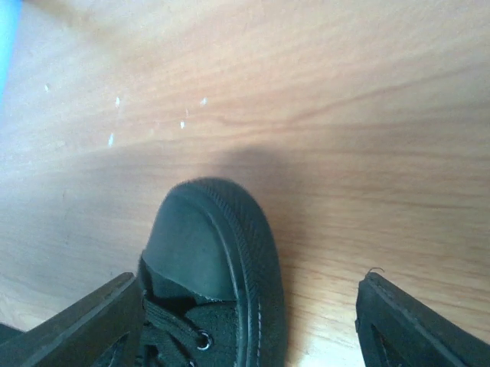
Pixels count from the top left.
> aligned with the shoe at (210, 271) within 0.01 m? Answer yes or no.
No
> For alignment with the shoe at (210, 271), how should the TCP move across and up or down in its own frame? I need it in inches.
To line the gripper up with the shoe at (210, 271) in its own frame, it should move 0.7 in to the left and 0.8 in down.
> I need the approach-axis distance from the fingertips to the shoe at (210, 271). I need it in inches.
Moving straight along its axis, the tool tip reaches the level of the shoe at (210, 271) after 1.2 in.
